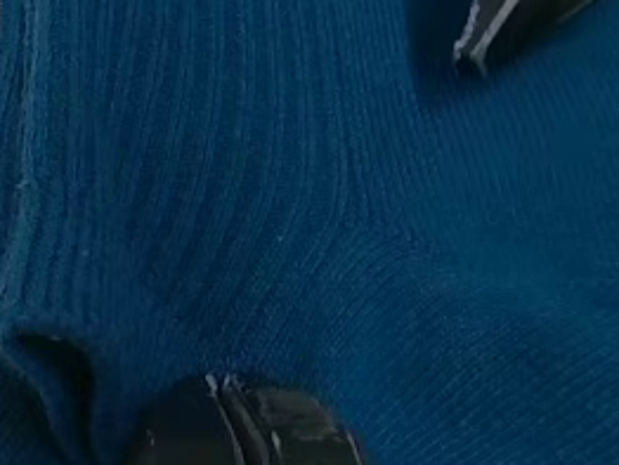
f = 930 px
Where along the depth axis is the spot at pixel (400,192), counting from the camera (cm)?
11.7 centimetres.

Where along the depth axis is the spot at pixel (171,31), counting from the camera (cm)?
11.4 centimetres.

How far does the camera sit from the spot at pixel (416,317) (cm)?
10.7 centimetres.

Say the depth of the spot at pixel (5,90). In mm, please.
117 millimetres.

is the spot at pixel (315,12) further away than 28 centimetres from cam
No.

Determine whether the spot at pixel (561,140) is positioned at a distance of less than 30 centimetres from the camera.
Yes.

